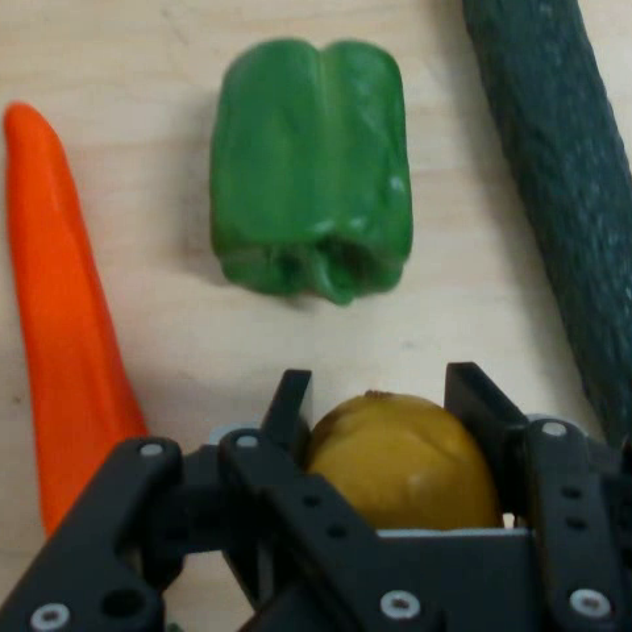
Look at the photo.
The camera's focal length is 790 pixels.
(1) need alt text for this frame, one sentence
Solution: A black gripper around a round yellow-brown item, with a carrot, a green bell pepper and a cucumber on a pale wood surface.
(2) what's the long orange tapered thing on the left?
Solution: It looks like a carrot.
(3) Guess how far the red-orange carrot at (66, 357) is from the lens. In cm, please.
Solution: 26.0 centimetres
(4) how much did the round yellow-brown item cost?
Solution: I can't tell its price from the photo.
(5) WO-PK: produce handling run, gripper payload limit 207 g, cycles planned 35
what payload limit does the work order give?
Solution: 207 g
